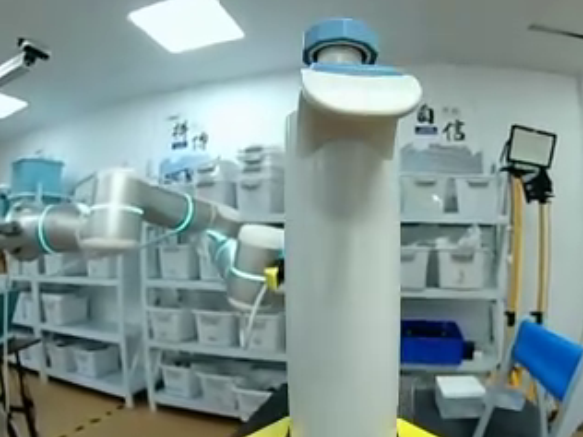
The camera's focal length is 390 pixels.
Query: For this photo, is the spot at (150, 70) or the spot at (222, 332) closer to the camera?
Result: The spot at (222, 332).
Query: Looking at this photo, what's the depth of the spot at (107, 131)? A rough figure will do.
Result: About 3.5 m.
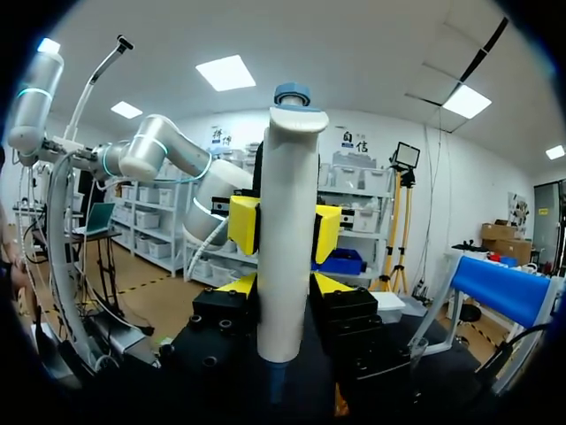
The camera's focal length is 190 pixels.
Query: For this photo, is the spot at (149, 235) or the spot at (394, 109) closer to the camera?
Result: The spot at (394, 109).
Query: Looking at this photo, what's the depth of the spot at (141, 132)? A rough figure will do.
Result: About 0.4 m.
